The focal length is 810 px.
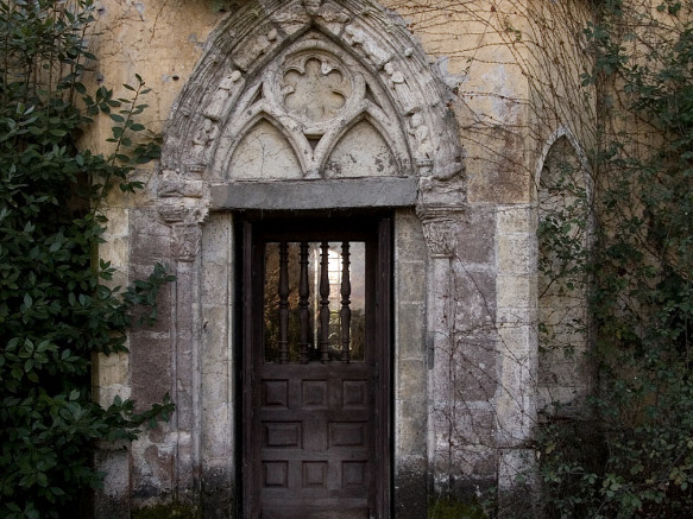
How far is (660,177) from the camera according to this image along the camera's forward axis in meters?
5.60

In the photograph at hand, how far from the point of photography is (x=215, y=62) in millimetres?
5316

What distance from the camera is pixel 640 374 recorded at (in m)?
5.20

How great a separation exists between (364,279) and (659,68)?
8.46 ft

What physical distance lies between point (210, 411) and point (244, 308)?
0.72 metres

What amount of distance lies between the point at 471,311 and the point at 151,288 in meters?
2.04

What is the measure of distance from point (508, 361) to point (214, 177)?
2.27m

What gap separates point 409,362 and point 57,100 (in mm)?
2858

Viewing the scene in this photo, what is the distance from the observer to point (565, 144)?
5533mm

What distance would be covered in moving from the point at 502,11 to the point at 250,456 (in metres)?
3.43

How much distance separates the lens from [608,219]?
556 centimetres

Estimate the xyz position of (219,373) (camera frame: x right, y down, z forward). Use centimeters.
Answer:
(-85, 76, 546)

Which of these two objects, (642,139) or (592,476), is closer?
(592,476)

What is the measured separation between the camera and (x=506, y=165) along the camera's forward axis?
5.13 metres

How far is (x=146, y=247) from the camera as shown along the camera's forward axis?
5341mm

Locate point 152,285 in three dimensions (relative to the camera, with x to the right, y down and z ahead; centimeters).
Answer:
(-123, 17, 520)

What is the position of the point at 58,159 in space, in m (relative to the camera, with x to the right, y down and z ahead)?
(-1.80, -0.63, 5.17)

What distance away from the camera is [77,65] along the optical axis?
17.5 feet

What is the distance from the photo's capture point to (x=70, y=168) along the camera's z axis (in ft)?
17.0
